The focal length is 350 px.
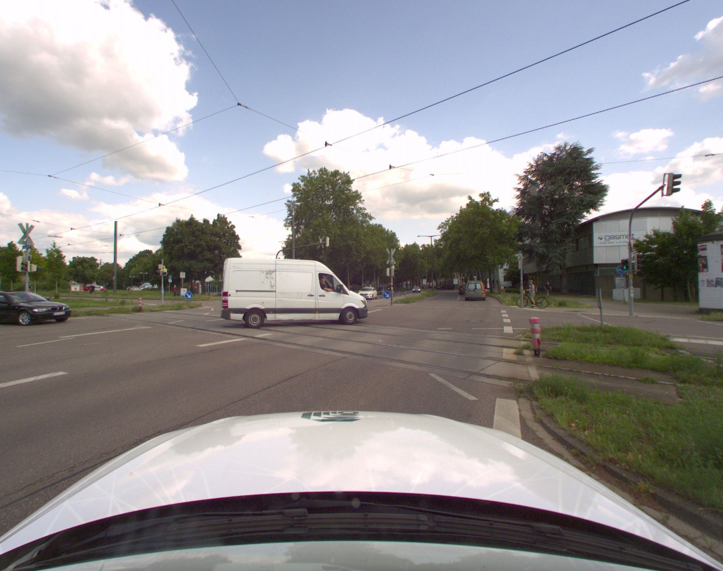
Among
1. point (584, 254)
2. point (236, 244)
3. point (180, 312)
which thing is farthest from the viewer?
point (236, 244)

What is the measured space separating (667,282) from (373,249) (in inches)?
1515

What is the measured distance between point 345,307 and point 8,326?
1370 centimetres

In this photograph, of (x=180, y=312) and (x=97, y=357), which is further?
(x=180, y=312)

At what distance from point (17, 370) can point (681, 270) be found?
38.9m

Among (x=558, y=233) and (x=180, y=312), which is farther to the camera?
(x=558, y=233)

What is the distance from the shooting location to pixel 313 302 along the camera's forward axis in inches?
523

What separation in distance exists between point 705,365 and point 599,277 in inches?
1672

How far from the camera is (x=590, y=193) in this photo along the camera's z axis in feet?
144

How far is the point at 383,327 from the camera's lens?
1278cm

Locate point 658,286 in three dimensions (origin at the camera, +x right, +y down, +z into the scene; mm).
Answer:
(26582, 34, 35067)

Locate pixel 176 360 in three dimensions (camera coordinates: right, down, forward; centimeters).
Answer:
(-368, 146, 659)

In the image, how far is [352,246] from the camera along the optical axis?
45520 mm

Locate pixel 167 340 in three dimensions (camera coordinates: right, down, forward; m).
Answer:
(-5.34, 1.47, 9.10)

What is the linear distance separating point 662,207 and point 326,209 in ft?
122

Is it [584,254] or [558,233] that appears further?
[584,254]

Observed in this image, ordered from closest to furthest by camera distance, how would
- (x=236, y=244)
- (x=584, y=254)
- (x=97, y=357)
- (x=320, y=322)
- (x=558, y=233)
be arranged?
(x=97, y=357)
(x=320, y=322)
(x=558, y=233)
(x=584, y=254)
(x=236, y=244)

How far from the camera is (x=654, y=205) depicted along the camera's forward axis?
4035cm

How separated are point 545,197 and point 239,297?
1624 inches

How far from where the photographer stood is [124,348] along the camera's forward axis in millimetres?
7905

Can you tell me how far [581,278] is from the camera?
48875mm

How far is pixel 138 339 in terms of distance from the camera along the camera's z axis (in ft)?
30.2

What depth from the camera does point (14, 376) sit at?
17.5ft
